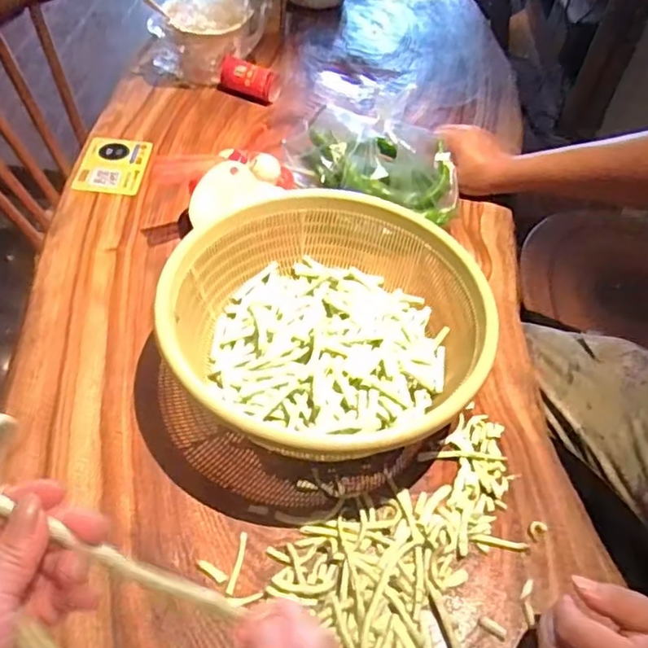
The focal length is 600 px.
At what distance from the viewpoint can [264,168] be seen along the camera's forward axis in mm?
760

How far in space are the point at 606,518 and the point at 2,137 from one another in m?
1.22

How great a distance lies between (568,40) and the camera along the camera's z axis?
2.23m

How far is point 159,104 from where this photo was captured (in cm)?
99.1

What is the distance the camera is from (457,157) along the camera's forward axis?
0.87m

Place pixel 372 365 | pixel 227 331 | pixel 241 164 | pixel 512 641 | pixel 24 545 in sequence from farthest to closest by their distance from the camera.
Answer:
pixel 241 164
pixel 227 331
pixel 372 365
pixel 512 641
pixel 24 545

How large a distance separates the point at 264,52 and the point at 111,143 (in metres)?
0.40

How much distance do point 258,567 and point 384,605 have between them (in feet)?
0.37

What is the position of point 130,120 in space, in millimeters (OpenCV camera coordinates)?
(-306, -323, 955)

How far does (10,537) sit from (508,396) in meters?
0.53

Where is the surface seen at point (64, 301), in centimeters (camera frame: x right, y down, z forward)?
(-29.9, -2.6, 69.6)

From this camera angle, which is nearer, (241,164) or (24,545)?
(24,545)

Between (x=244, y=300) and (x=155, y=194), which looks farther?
(x=155, y=194)

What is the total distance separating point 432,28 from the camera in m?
1.29

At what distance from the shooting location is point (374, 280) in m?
0.72

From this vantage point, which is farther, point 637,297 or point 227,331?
point 637,297

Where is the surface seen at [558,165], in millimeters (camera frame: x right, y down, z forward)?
(324, -218, 831)

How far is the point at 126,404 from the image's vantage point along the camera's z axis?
622 mm

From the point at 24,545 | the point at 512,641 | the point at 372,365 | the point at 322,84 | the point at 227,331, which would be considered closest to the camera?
the point at 24,545

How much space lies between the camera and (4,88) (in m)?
1.07

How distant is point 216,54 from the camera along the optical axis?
1.01 m

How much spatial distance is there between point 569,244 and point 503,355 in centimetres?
63.2
